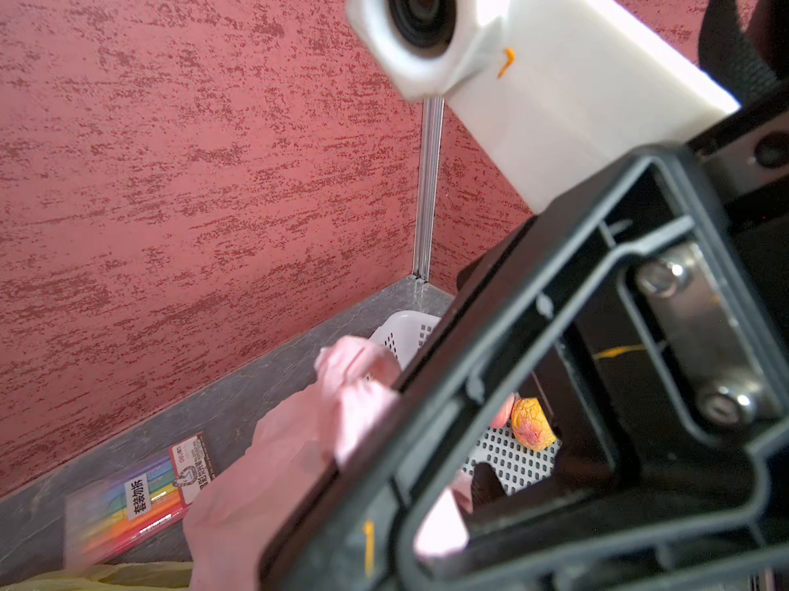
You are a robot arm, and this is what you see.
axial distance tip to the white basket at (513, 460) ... 26 cm
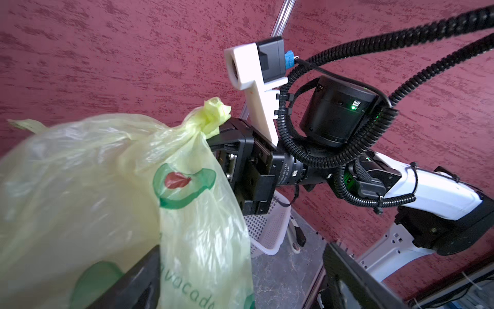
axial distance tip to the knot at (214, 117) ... 6 cm
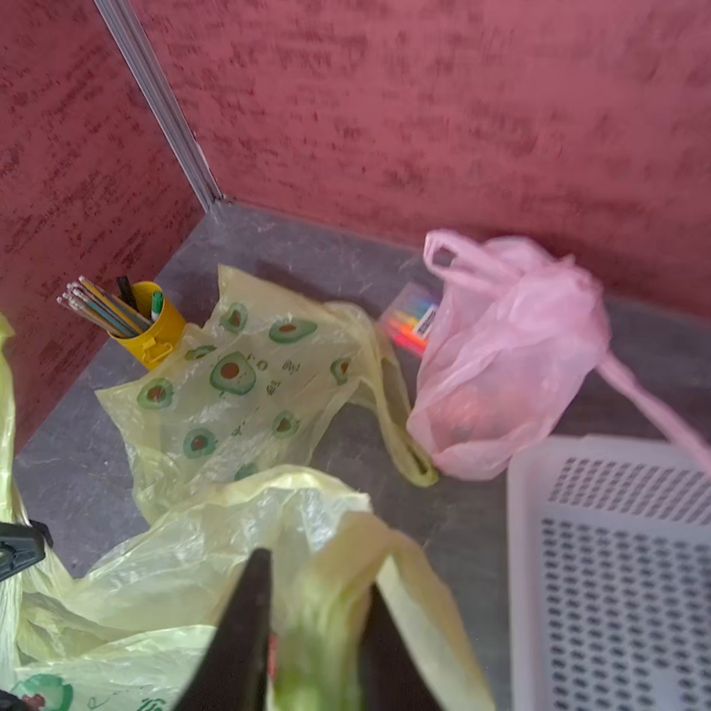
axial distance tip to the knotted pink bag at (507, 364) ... 27 cm
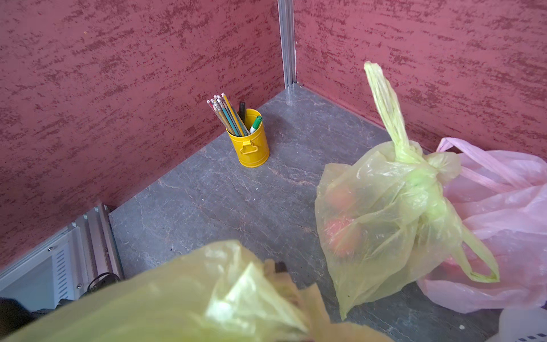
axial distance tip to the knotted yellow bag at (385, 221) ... 14 cm
